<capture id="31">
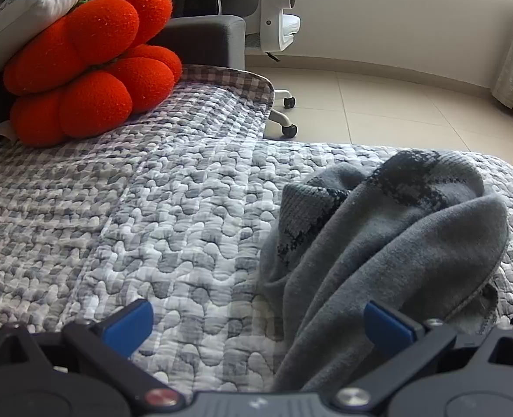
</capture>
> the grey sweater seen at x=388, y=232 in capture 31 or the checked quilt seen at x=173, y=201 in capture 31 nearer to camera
the grey sweater
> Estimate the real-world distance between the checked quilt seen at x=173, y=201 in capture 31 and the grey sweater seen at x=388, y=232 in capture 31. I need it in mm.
approx. 214 mm
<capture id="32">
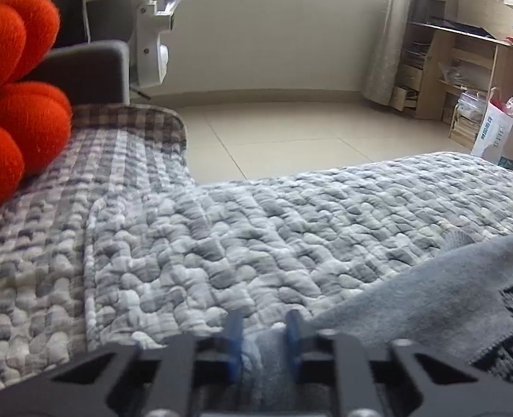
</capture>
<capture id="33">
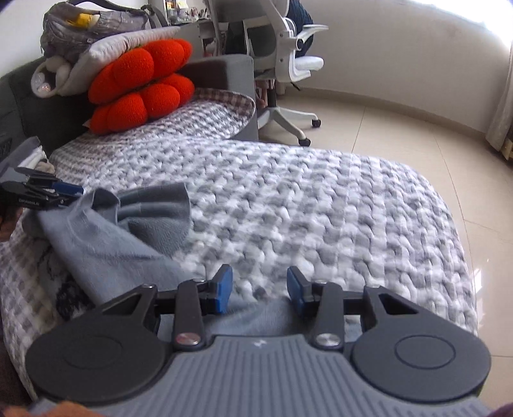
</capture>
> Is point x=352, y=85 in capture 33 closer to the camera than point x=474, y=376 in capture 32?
no
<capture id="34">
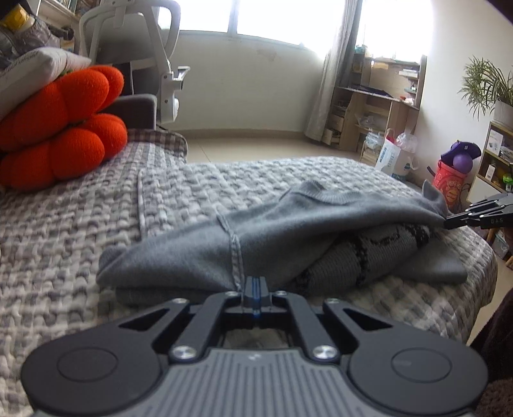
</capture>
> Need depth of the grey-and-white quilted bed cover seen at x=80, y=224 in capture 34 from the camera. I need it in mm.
approx. 266 mm
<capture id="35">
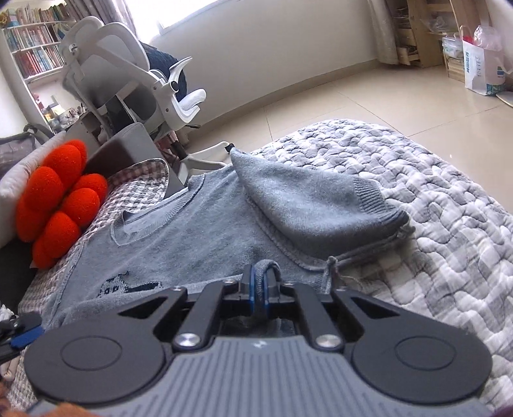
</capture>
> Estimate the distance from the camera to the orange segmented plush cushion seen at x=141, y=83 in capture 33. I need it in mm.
approx. 552 mm
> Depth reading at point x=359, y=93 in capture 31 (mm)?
approx. 1707 mm
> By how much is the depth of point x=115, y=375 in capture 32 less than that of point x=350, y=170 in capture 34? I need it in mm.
440 mm
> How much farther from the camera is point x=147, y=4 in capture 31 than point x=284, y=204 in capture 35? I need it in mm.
275 mm
